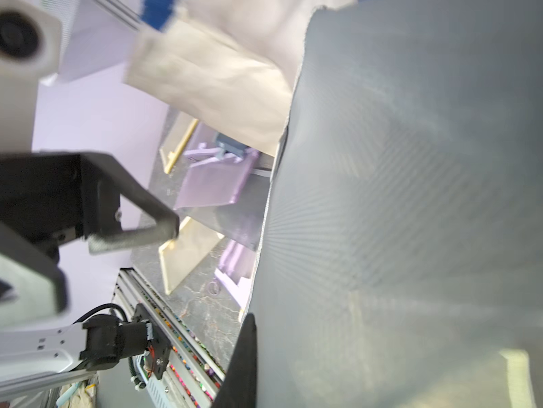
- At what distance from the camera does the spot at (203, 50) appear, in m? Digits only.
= 0.141
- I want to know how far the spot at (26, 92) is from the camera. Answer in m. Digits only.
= 0.097
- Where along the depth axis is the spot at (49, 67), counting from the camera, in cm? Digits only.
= 9.0
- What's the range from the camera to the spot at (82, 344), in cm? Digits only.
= 40.0
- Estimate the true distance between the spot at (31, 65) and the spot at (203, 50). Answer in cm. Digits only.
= 8.7
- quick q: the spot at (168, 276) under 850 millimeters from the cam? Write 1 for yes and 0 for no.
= 1
